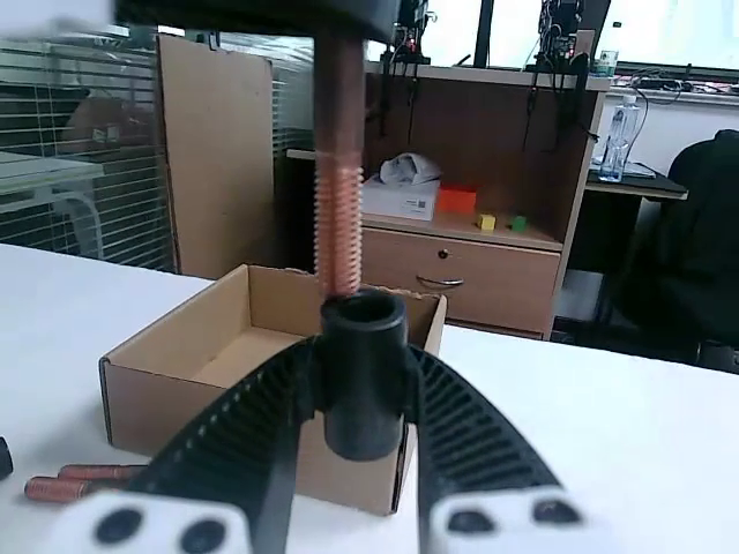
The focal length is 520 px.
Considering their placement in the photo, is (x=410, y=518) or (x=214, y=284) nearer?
(x=410, y=518)

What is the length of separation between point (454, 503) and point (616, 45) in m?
2.429

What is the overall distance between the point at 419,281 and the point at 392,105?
1.589 ft

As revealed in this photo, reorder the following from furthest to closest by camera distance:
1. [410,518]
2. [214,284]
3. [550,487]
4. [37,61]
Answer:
[37,61], [214,284], [410,518], [550,487]

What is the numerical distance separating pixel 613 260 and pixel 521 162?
0.829 m

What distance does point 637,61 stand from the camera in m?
2.093

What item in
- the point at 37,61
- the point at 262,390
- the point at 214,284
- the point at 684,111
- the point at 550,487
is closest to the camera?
the point at 550,487

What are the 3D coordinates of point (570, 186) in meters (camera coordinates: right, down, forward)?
(0.429, -0.205, 1.173)

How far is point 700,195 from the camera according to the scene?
5.713 feet

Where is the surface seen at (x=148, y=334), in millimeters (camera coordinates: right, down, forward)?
(-127, 31, 287)

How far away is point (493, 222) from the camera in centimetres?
124.2

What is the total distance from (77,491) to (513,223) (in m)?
1.142

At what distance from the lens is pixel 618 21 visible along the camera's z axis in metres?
2.076

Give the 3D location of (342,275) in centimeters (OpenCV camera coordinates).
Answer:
(-0.9, 0.0, 11.9)

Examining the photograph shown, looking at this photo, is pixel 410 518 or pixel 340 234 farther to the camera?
pixel 410 518

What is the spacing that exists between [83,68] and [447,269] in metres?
0.870

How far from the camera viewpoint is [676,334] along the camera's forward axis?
1.645 metres

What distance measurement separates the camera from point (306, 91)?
193.2cm

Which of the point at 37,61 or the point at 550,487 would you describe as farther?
the point at 37,61

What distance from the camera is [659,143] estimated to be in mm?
1912

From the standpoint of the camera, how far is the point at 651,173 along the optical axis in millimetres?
1684

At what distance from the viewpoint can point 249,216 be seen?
5.138 feet

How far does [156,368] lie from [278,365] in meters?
0.210
